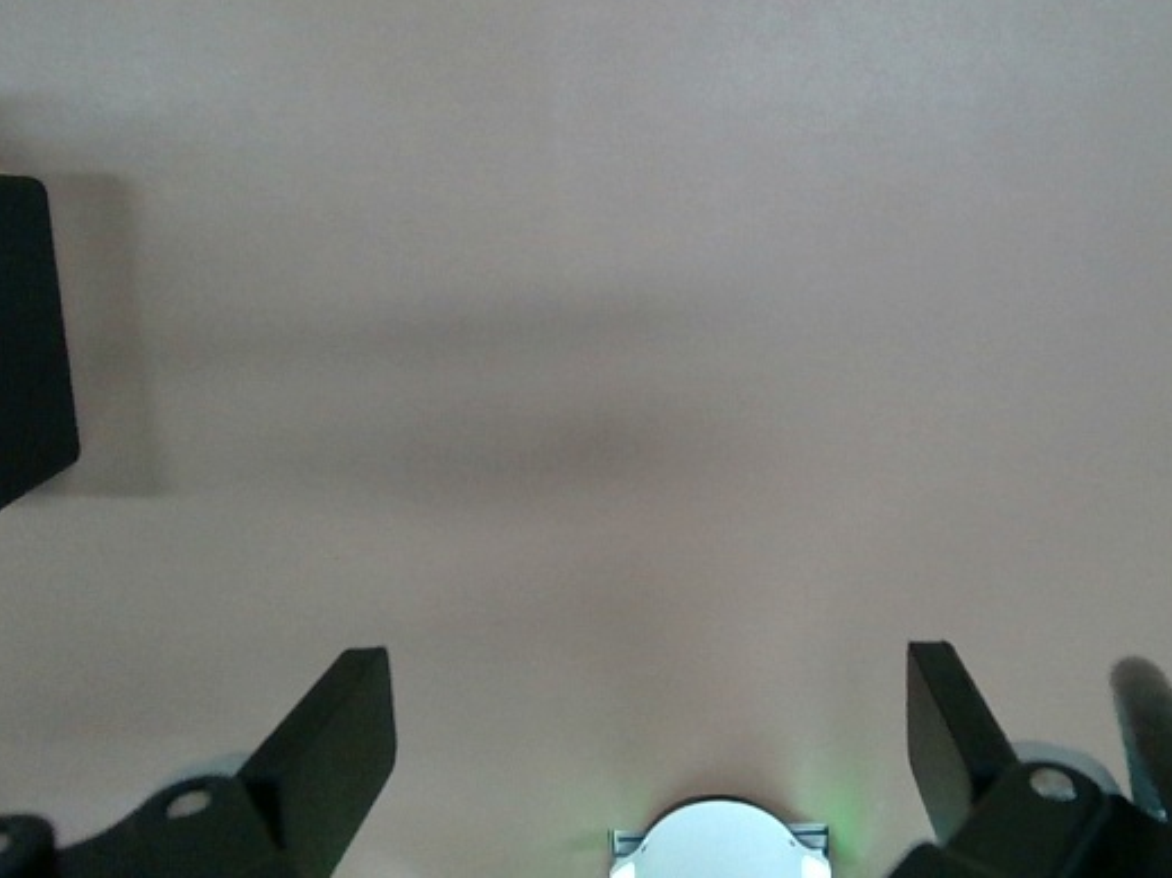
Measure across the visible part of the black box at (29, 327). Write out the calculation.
Actual size ≈ 22.4 cm
Edge pixels: (29, 179), (29, 490)
Size in the image = 490 - 179 = 311 px
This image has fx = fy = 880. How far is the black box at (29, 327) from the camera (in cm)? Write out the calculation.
Depth = focal length × actual size / size in the image = 880 × 22.4 / 311 = 63.4 cm
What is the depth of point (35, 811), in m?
0.754
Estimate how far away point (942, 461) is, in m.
0.676
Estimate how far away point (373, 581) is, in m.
0.705
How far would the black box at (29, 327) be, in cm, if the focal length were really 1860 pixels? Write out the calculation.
Depth = focal length × actual size / size in the image = 1860 × 22.4 / 311 = 134.0 cm
